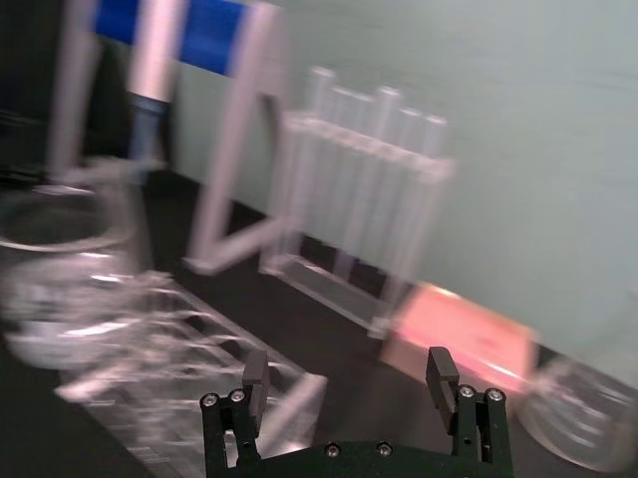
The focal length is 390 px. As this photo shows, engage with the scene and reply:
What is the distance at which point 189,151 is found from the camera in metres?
1.072

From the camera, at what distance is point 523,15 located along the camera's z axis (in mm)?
586

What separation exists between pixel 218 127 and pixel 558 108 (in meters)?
0.739

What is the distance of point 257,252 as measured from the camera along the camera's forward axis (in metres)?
0.502

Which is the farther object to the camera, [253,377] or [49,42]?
[49,42]

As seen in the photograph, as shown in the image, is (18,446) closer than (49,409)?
Yes

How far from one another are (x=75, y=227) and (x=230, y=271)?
0.577ft

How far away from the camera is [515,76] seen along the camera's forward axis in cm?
61.4

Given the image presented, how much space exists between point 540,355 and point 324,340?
247 mm

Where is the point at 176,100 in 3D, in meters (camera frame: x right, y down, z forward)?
(-0.361, -0.357, 0.997)

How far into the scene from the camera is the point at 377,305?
17.61 inches

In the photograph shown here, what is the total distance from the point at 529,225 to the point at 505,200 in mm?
60

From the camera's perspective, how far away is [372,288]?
0.483 m

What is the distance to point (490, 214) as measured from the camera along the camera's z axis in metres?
0.721

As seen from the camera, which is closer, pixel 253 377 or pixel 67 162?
pixel 253 377

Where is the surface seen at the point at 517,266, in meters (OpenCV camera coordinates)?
(0.372, 0.050, 0.729)

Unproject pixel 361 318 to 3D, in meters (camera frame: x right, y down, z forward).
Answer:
(0.047, 0.086, 0.428)

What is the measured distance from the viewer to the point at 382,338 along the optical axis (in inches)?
15.99

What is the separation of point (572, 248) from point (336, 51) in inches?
22.17

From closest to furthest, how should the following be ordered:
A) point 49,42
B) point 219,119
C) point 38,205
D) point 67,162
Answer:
point 38,205, point 67,162, point 49,42, point 219,119

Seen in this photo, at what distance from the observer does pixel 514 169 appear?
668 millimetres

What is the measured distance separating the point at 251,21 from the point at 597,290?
69.2 centimetres

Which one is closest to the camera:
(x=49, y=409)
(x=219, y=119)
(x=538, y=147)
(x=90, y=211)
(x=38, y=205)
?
(x=49, y=409)
